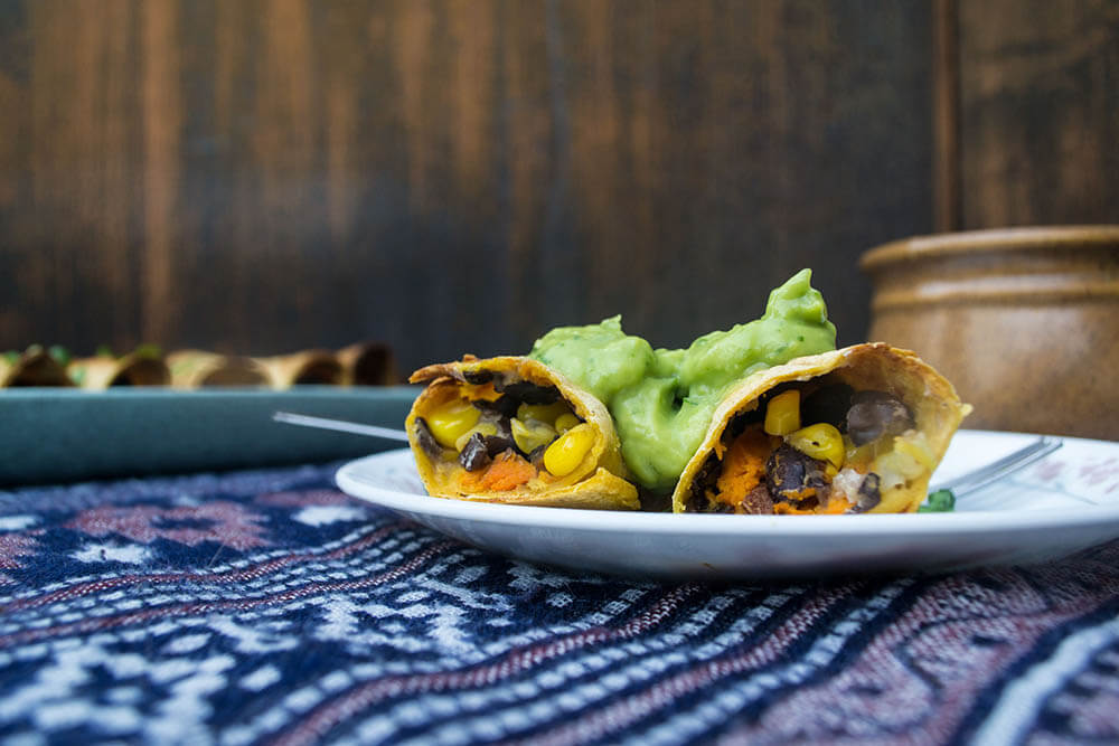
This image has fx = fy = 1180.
1. Which would need a longer box to fit in, the silver fork seen at <949, 484> or the black bean seen at <876, 416>?
silver fork
2. i need the depth for the crispy tortilla seen at <861, 378>
(Unit: meters) Just the number.
0.231
